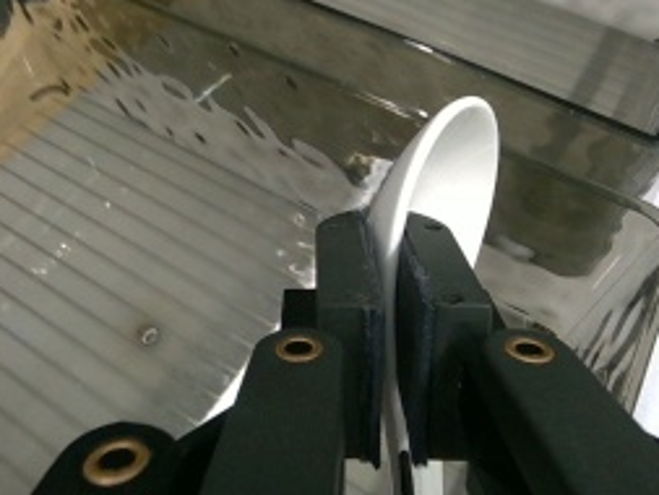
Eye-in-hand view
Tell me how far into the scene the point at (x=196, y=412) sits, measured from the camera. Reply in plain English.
The range from the camera to the point at (x=196, y=412) is 0.189 m.
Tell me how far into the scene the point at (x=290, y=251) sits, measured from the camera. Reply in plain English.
The range from the camera to the point at (x=290, y=251) is 0.218 m.
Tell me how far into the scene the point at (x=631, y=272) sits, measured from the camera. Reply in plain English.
The range from the camera to the point at (x=631, y=272) is 0.149 m.
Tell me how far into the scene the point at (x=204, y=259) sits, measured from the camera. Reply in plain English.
The range from the camera to the point at (x=204, y=259) is 0.217 m.
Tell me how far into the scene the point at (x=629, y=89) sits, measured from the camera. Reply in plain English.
The range from the camera to the point at (x=629, y=89) is 0.263 m.
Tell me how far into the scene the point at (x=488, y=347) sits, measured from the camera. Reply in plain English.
The range from the camera to the point at (x=488, y=347) is 0.072 m.
